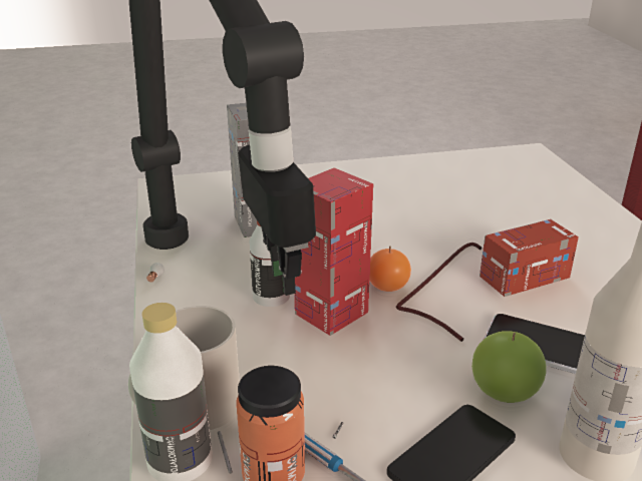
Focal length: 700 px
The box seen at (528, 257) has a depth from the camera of 0.966 m.
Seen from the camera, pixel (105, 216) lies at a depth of 2.659 m.
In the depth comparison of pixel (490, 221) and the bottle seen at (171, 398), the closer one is the bottle seen at (171, 398).
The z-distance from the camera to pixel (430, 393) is 0.814 m.
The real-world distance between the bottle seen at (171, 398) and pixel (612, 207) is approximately 0.894 m.
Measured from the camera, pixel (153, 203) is 1.074 m away.
